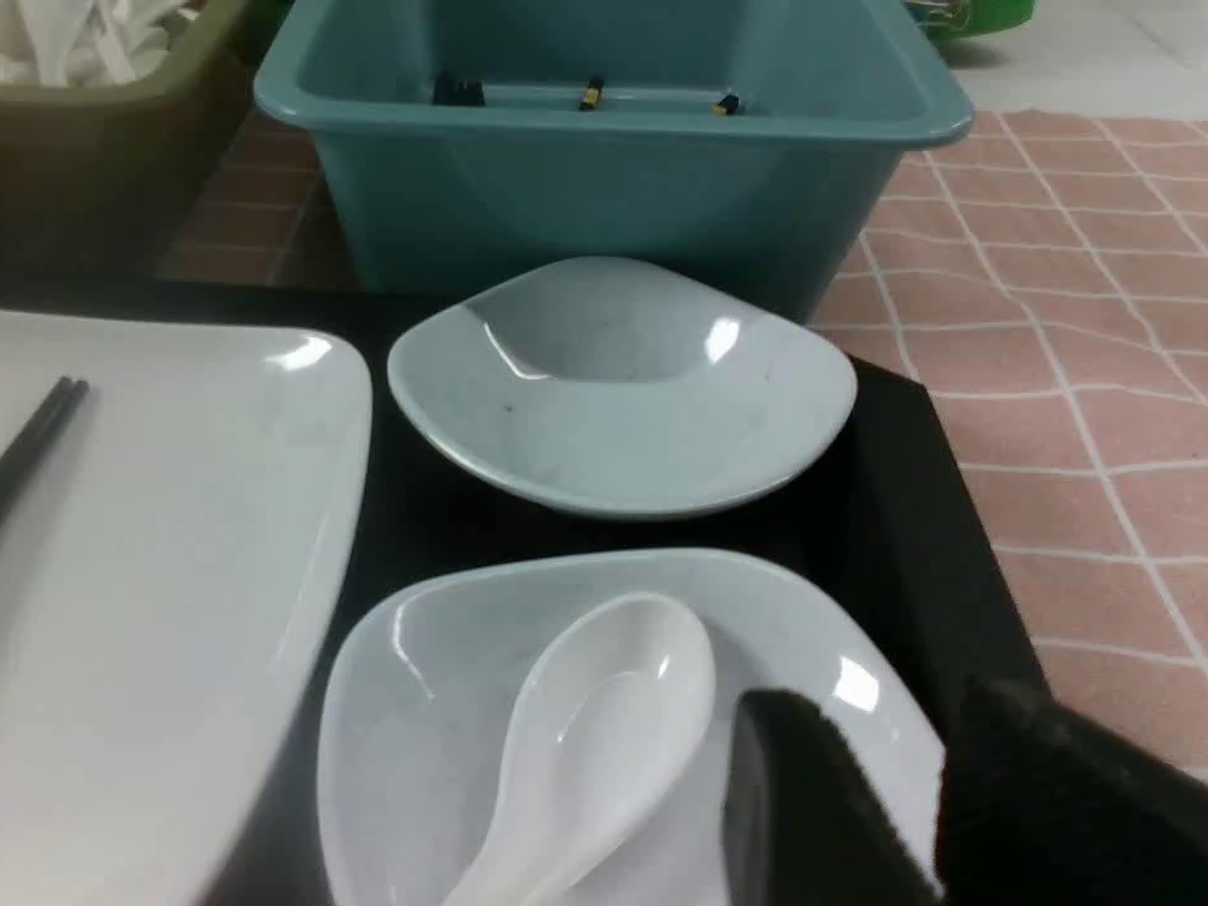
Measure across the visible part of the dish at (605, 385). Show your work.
Physical span ≈ 13.3 cm
Edges: (432, 317), (805, 469)
Span in pixels = √((805 − 432)² + (469 − 317)²) = 403 px
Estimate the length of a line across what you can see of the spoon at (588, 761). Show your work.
Physical span ≈ 4.1 cm
Edges: (507, 733), (670, 791)
Span in pixels = √((670 − 507)² + (791 − 733)²) = 173 px
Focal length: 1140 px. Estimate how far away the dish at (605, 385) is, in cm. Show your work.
Distance from the camera = focal length × physical span / span in pixels = 1140 × 13.3 / 403 = 37.6 cm
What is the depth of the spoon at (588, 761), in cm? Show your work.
Distance from the camera = focal length × physical span / span in pixels = 1140 × 4.1 / 173 = 27.0 cm
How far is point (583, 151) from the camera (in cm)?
36.8
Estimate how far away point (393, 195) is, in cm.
39.1
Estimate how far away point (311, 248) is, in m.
0.478
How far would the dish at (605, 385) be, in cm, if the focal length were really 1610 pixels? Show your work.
Distance from the camera = focal length × physical span / span in pixels = 1610 × 13.3 / 403 = 53.1 cm
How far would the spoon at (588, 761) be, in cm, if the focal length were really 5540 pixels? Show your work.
Distance from the camera = focal length × physical span / span in pixels = 5540 × 4.1 / 173 = 131.3 cm
